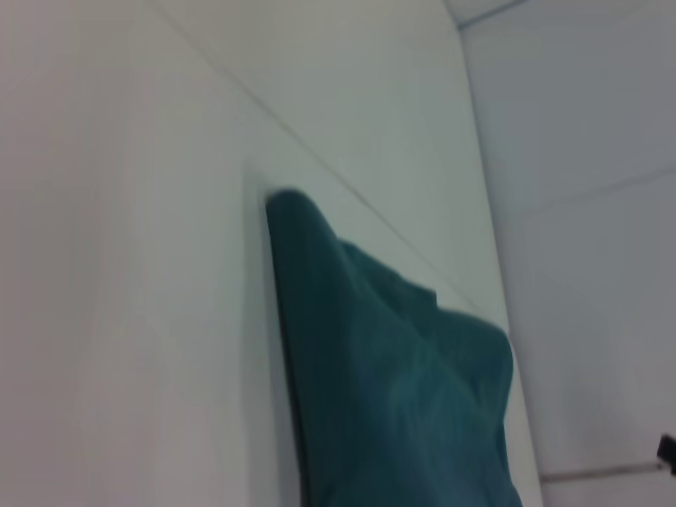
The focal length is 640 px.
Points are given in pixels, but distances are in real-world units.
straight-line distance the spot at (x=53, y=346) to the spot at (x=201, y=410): 8.0 cm
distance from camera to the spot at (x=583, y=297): 88.0 cm
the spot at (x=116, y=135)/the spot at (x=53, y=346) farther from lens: The spot at (x=116, y=135)
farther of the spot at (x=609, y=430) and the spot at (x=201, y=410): The spot at (x=609, y=430)
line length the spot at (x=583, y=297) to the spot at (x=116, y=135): 74.4 cm
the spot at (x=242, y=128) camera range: 38.7 cm
